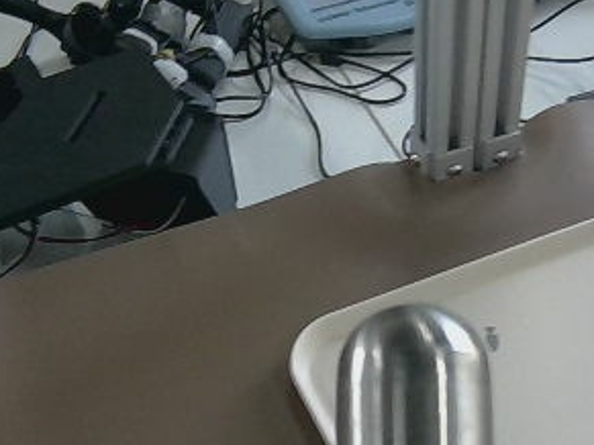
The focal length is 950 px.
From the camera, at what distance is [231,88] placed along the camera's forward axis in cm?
87.5

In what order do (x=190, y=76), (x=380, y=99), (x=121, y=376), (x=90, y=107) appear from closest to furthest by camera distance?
(x=121, y=376)
(x=90, y=107)
(x=190, y=76)
(x=380, y=99)

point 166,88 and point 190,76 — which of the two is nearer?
point 166,88

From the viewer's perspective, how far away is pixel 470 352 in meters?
0.112

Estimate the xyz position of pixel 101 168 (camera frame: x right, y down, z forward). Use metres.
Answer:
(-0.129, -0.035, 0.637)

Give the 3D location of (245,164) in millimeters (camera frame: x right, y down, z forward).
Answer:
(-43, -49, 804)

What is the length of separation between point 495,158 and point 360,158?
0.181 m

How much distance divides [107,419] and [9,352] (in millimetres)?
80

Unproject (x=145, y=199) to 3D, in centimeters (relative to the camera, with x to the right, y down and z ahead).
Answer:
(-10.4, -1.6, 66.5)

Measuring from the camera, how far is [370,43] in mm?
911

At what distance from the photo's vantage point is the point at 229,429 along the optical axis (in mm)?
500

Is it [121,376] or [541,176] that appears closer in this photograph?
[121,376]

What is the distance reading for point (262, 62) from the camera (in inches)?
35.55

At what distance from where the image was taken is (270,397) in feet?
1.685

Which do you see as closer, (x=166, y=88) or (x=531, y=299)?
(x=531, y=299)

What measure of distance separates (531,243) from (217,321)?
0.633 feet

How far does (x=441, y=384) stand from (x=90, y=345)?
1.524 ft

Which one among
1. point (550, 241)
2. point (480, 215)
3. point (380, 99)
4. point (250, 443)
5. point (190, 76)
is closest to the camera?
point (250, 443)

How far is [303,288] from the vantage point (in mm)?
570

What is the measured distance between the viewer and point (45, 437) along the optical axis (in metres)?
0.505

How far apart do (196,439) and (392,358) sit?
1.327 feet

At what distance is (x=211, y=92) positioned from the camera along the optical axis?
812 millimetres

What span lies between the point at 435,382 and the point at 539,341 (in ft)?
1.448
